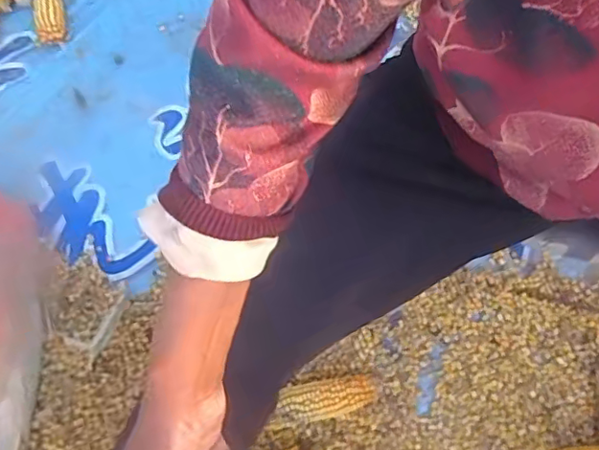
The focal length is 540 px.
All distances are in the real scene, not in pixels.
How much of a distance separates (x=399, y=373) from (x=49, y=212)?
22.40 inches

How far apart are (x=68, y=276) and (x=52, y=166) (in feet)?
0.588

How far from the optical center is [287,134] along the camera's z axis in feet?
1.104

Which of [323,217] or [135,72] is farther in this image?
[135,72]

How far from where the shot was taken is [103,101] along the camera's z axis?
3.028 feet

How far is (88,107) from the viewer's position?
3.033 feet

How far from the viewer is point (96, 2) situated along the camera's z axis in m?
0.948

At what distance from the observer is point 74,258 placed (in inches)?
33.52

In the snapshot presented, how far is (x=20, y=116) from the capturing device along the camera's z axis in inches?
36.72

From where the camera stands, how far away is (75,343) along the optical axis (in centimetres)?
79.7

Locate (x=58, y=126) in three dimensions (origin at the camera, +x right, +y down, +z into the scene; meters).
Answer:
(-0.375, -0.159, 0.918)

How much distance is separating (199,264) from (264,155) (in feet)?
0.264

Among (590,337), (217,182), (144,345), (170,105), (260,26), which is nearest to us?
(260,26)

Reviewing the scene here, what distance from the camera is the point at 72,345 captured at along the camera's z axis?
0.798 m

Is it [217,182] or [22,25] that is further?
[22,25]

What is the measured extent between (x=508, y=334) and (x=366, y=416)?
216 millimetres

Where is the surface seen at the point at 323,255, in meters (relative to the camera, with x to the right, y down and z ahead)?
(0.023, 0.026, 0.470)

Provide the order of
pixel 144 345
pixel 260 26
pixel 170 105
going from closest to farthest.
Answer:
pixel 260 26 < pixel 144 345 < pixel 170 105

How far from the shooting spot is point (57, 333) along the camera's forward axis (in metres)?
0.816

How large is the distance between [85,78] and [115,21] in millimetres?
106

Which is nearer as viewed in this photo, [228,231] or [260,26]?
[260,26]

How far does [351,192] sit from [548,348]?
16.38 inches

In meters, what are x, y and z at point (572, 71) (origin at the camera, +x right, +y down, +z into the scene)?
(0.132, -0.075, 0.240)
